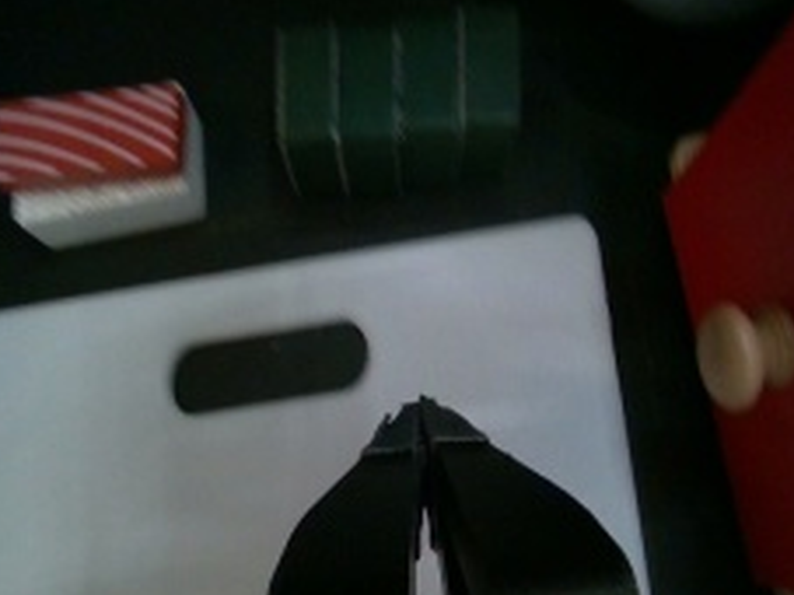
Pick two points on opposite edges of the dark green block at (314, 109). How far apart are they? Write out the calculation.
Real size ≈ 2.3 cm
Edges: (277, 111), (336, 109)
Apparent size = √((336 − 277)² + (111 − 109)²) = 59 px
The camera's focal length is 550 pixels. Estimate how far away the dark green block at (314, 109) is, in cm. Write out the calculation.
Depth = focal length × real size ÷ apparent size = 550 × 2.3 ÷ 59 = 21.4 cm
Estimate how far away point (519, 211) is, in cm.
23.0
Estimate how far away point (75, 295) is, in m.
0.236
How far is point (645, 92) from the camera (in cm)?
23.8
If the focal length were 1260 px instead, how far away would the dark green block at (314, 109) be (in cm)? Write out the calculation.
Depth = focal length × real size ÷ apparent size = 1260 × 2.3 ÷ 59 = 49.1 cm
